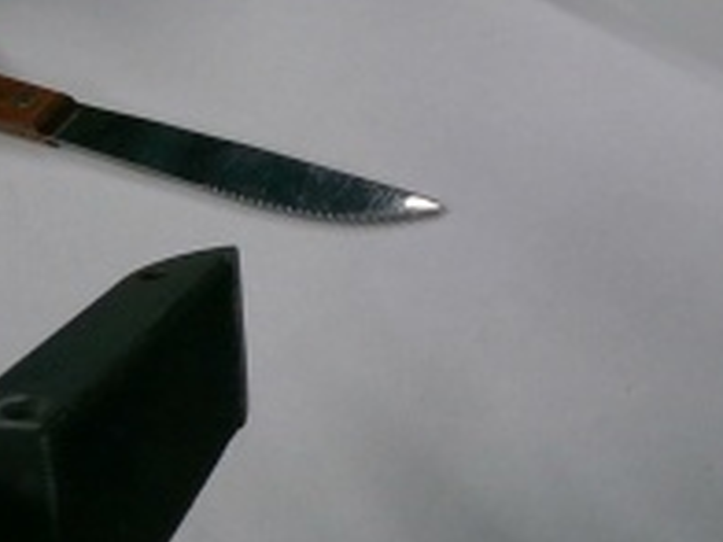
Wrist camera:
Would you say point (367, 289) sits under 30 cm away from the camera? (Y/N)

Y

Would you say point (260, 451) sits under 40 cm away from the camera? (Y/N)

Y

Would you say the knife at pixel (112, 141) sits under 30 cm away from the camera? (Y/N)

Y

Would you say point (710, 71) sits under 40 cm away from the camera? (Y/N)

Y

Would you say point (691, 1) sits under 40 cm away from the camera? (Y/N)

Y

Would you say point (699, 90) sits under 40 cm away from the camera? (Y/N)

Y

